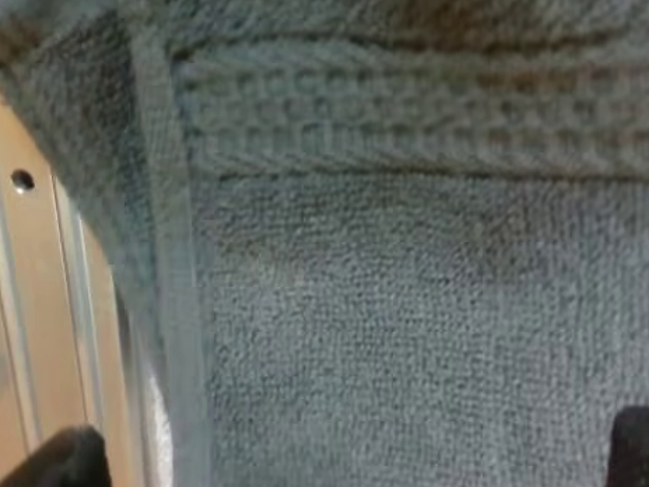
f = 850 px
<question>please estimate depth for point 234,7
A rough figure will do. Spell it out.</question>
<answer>Fifteen centimetres.</answer>
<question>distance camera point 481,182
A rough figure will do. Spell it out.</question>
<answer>Fifteen centimetres.</answer>
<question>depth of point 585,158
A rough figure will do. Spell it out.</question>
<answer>Fourteen centimetres.</answer>
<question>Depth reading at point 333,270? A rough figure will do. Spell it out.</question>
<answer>Sixteen centimetres.</answer>
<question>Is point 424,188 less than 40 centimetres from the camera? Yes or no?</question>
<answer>Yes.</answer>
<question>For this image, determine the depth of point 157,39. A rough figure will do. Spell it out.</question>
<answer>Fifteen centimetres.</answer>
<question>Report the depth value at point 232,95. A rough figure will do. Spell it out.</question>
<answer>Fifteen centimetres.</answer>
